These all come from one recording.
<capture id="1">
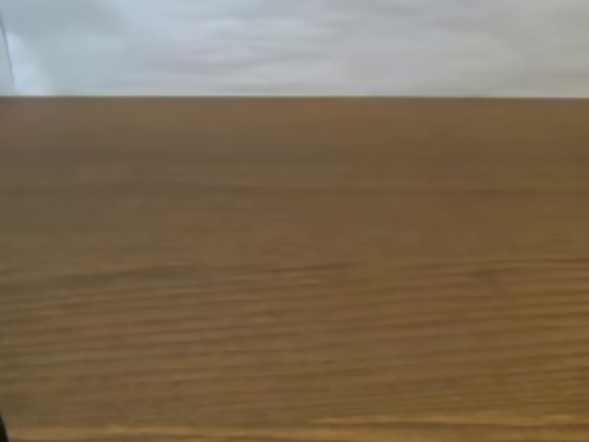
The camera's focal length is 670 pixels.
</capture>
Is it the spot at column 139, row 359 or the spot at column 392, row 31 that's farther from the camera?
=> The spot at column 392, row 31.
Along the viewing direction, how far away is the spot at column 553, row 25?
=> ~23.3 inches.
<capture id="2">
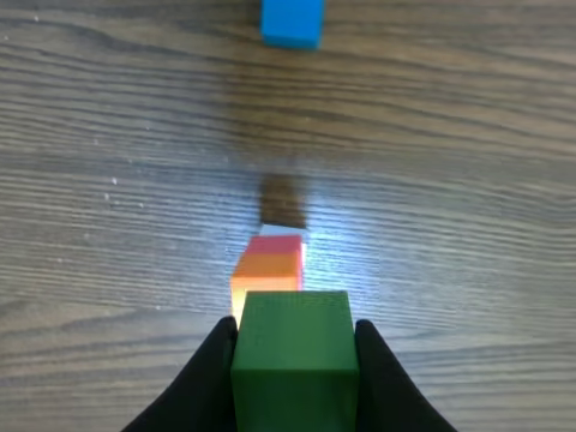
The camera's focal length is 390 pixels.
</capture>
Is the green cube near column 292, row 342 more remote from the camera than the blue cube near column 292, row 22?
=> No.
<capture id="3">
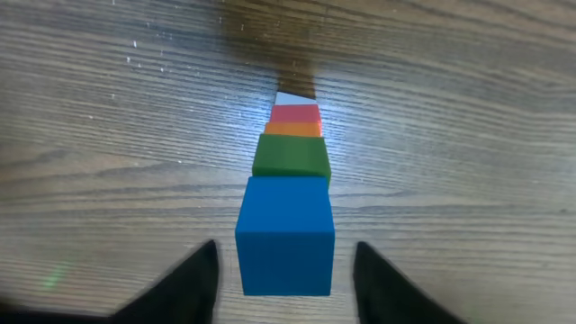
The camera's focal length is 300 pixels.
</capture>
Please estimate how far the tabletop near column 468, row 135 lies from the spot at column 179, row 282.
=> ~8.1 inches.
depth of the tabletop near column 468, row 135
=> ~7.9 inches.
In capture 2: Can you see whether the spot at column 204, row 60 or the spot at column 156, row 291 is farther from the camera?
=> The spot at column 156, row 291.
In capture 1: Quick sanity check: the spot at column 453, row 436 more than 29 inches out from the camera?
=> No.
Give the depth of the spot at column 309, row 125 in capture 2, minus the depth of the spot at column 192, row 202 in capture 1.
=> -10.3 inches.
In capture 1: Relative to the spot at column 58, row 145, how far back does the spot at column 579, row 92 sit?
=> ~3.3 inches.
